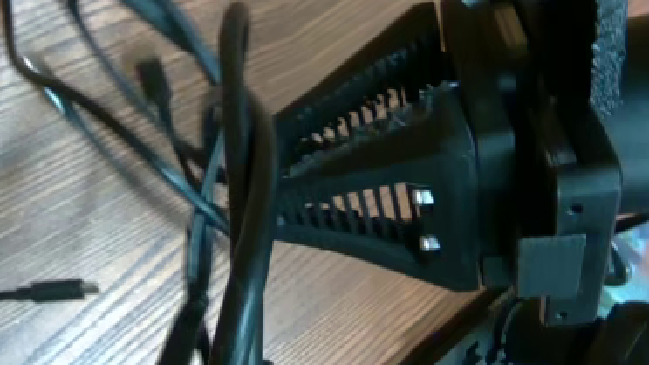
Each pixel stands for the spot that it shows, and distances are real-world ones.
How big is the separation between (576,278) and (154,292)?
0.250 metres

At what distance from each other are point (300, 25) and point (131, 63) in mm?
116

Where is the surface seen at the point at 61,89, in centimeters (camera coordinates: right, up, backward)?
(-14.0, 5.0, -28.7)

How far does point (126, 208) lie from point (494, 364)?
0.331m

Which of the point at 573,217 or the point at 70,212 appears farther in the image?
the point at 70,212

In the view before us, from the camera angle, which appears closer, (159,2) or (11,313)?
(11,313)

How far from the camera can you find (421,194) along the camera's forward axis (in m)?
0.161

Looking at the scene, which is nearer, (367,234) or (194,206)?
(367,234)

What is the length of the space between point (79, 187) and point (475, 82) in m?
0.228

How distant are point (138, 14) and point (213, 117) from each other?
74 mm

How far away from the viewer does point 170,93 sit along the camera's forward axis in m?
0.324

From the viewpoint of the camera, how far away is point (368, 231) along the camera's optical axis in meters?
0.185

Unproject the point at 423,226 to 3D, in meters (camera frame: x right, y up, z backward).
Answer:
(0.028, -0.013, -0.171)

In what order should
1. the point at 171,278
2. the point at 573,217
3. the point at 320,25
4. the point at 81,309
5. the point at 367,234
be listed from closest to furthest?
the point at 573,217, the point at 367,234, the point at 81,309, the point at 171,278, the point at 320,25

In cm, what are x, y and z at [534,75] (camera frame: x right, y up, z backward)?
(5.4, 2.7, -15.8)

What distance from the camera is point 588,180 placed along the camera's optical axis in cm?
13.4

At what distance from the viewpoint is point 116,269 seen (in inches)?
12.58

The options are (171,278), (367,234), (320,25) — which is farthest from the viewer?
(320,25)

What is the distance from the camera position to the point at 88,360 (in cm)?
31.7

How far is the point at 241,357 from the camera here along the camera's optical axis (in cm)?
8.5

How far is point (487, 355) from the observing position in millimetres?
481

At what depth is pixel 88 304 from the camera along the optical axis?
1.024ft

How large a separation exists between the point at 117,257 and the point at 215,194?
0.234 ft
